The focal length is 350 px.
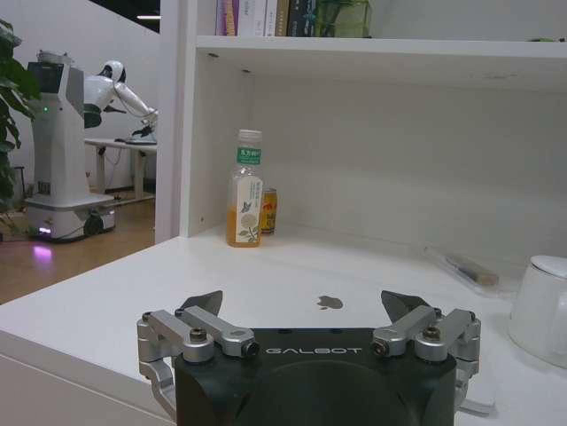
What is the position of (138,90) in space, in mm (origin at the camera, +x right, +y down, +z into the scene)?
(-1958, -1709, 4641)

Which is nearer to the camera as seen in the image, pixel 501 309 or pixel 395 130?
pixel 501 309

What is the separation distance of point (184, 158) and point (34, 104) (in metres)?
2.429

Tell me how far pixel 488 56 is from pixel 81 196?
2951mm

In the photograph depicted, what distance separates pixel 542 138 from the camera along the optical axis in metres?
0.640

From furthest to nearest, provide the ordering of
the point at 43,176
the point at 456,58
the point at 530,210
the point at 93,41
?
the point at 93,41 > the point at 43,176 > the point at 530,210 > the point at 456,58

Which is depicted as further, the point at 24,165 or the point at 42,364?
the point at 24,165

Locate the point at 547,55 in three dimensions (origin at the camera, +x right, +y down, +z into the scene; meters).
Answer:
(0.323, -0.199, 0.425)

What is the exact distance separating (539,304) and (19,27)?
4368 mm

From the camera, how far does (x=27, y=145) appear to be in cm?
337.0

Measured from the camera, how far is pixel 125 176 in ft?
15.029

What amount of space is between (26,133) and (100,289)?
3.816 metres

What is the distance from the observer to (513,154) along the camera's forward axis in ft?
2.162

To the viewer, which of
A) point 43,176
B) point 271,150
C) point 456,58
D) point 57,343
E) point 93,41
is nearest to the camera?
point 57,343

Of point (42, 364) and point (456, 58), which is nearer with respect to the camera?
point (42, 364)

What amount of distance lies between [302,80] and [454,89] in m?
0.308

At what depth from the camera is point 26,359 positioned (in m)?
0.315

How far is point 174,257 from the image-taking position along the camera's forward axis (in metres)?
0.539

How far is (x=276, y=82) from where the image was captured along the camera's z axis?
2.544ft

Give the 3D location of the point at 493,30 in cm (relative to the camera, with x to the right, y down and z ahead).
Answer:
(38.4, -34.3, 63.4)

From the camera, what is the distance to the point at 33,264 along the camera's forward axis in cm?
223.2

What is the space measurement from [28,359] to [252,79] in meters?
0.660

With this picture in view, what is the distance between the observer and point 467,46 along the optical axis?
449 millimetres
